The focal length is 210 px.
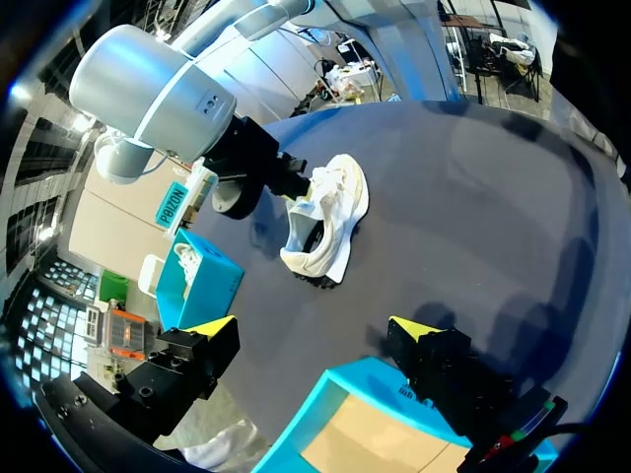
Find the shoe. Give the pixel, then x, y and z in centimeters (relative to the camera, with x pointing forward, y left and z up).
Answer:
[330, 222], at (34.4, -2.8, 3.2)

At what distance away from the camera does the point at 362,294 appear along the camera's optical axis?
35.8 centimetres

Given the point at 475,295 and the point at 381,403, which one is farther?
the point at 475,295

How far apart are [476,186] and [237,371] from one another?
2.288 feet

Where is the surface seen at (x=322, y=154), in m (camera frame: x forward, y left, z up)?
(0.571, -0.027, 0.255)

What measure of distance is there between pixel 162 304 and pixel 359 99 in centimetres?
249.3

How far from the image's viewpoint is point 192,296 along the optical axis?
18.13 inches

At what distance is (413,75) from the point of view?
1.855ft

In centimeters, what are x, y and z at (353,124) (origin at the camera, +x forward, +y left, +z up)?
(55.0, -12.0, 35.2)

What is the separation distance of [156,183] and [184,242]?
174.5 cm

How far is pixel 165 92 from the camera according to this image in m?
0.11

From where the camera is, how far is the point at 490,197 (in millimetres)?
270

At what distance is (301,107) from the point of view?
7.785 ft

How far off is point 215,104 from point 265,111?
2437 mm

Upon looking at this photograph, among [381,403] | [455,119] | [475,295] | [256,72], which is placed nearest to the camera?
[381,403]

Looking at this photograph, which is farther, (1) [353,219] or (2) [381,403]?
(1) [353,219]

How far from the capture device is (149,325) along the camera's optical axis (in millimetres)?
2746

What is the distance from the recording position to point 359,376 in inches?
8.05
